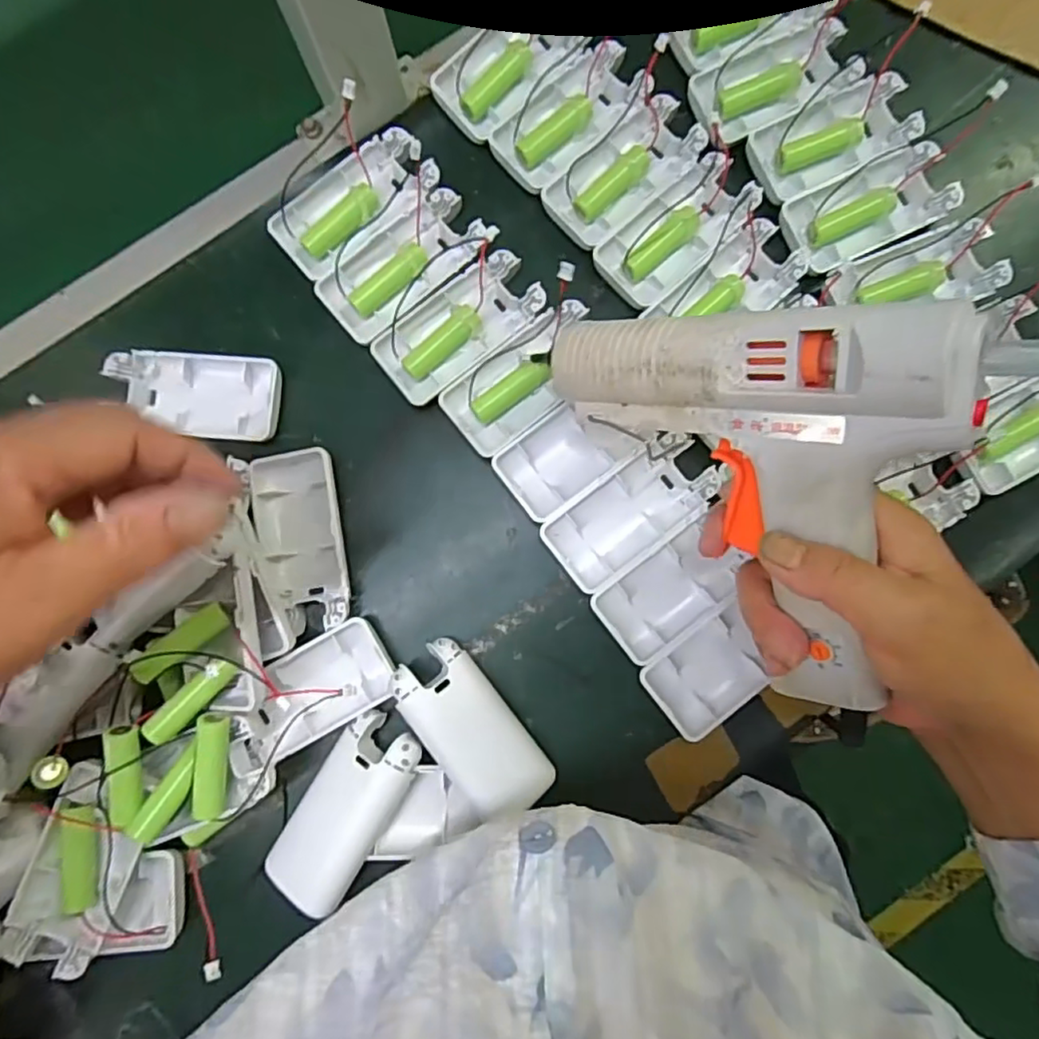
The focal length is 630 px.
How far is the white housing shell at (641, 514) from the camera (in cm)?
33.7
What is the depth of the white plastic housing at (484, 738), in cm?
31.9
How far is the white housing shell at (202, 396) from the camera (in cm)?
34.7
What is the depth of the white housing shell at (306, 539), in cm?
33.7
